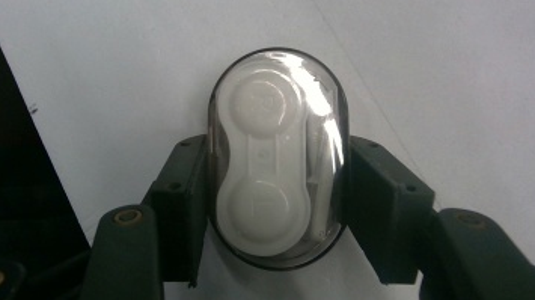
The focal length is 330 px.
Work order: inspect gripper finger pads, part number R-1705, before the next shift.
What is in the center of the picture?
It is a clear-covered case with a white two-lobed piece inside, like a contact lens case.
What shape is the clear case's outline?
Oval
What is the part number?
The part number is R-1705.
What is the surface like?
It is a plain, pale, whitish surface.
What's your best estimate of how long the oval case at (x=278, y=160) is? Answer in cm. Round it.
approx. 6 centimetres
